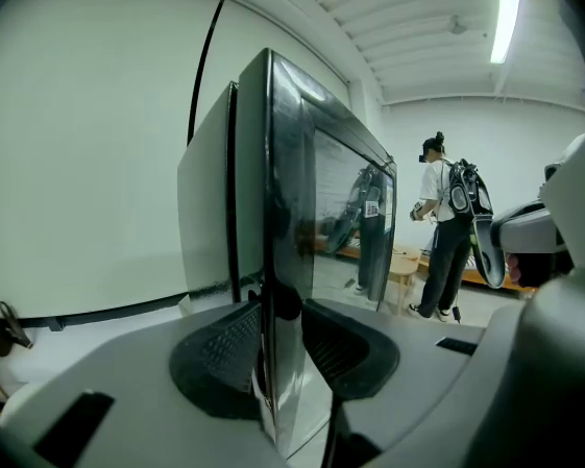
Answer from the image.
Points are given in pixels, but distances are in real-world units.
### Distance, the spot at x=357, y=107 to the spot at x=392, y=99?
112 cm

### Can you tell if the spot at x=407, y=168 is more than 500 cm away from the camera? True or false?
false

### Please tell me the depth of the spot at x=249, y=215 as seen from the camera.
9 cm

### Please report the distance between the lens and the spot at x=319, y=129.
11 cm

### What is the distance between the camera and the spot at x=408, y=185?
221 cm

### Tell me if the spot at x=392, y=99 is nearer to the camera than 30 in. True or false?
false

